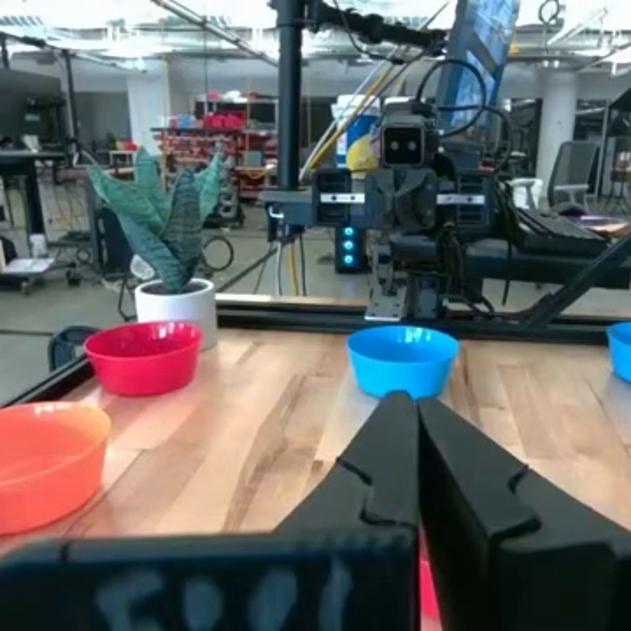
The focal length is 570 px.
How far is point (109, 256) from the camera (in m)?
3.498
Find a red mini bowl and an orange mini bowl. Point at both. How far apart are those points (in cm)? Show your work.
Red mini bowl: pixel (132, 344), depth ≈ 55.3 cm
Orange mini bowl: pixel (27, 484), depth ≈ 31.6 cm
Offset in the image plane ≈ 8.0 cm
Depth offset = 55.3 − 31.6 = 23.7 cm
Total distance = √(offset in the image plane² + depth offset²) = √(8.0² + 23.7²) = 25.0 cm
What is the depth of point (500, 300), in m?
0.719
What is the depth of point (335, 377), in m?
0.511
